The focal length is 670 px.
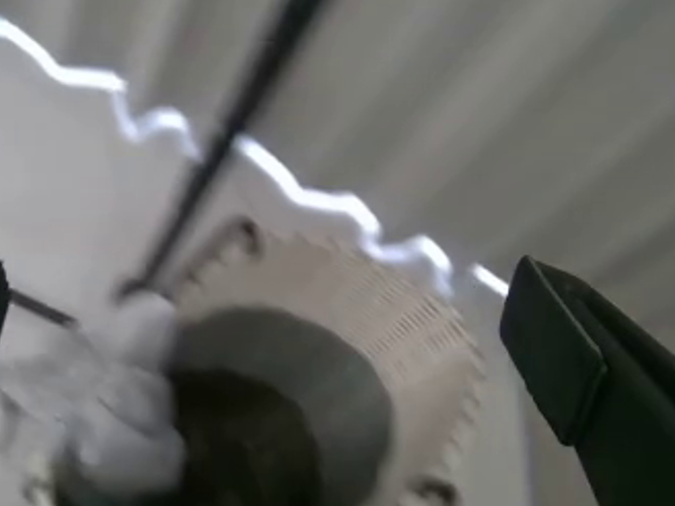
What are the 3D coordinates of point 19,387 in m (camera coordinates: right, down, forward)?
(-0.263, 0.111, 0.508)

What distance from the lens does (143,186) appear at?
127.6 centimetres

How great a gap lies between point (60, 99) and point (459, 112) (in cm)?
77.5

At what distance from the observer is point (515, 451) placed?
1.42m

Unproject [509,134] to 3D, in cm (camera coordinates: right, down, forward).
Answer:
(29.9, -21.1, 129.3)

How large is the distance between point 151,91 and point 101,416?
94.1cm

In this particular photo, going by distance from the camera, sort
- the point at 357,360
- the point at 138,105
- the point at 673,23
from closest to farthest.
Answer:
the point at 357,360
the point at 673,23
the point at 138,105

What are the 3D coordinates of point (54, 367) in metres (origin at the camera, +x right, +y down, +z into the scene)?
(-0.239, 0.096, 0.526)

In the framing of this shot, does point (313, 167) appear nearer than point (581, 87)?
No

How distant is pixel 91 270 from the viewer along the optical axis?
3.633 ft

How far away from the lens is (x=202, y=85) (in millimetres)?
1308

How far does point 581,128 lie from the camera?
1.27m

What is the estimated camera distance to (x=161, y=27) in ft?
3.99

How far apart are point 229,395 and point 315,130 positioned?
0.61 meters

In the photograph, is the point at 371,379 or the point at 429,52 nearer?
the point at 371,379

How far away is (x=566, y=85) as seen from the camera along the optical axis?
121.4 cm

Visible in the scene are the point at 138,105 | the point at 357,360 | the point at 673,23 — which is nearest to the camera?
the point at 357,360

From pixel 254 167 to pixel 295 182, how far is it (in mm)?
95

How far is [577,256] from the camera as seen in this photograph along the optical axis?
4.897 ft

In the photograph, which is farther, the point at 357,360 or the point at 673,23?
the point at 673,23

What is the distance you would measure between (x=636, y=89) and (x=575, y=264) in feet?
1.38

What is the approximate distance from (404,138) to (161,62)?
0.50 meters

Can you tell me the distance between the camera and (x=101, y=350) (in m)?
0.55
